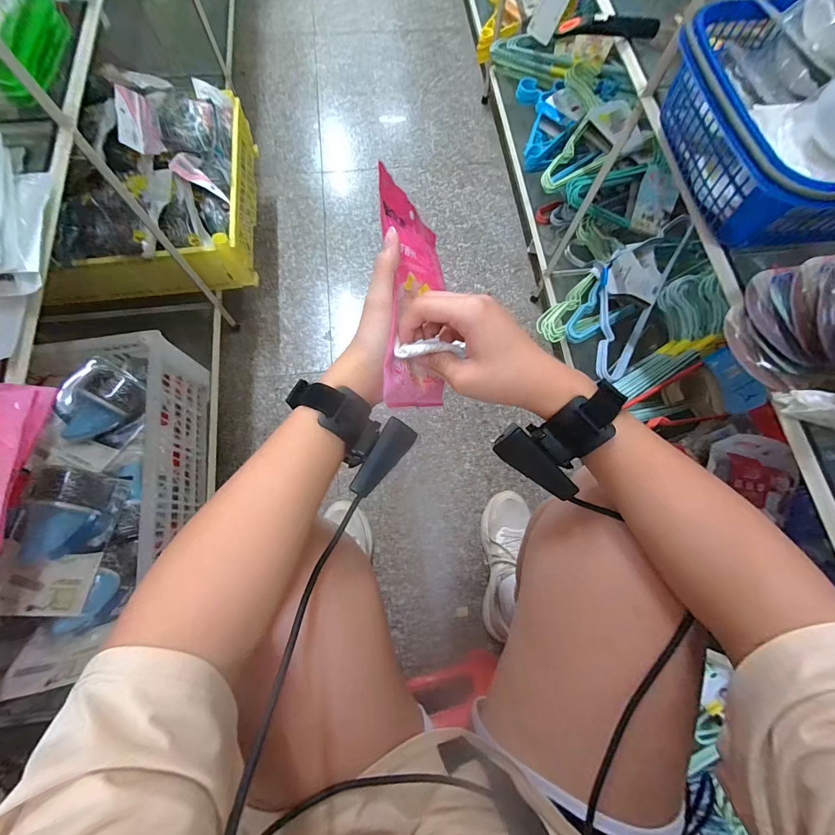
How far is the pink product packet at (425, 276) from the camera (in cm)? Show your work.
Endpoints: (381, 161), (389, 409)
True size ≈ 22.7 cm
Size in the image = √((389 - 381)² + (409 - 161)²) = 248 px
Focal length ≈ 360 px
Distance from the camera = focal length · true size / size in the image = 360 · 22.7 / 248 = 33.0 cm
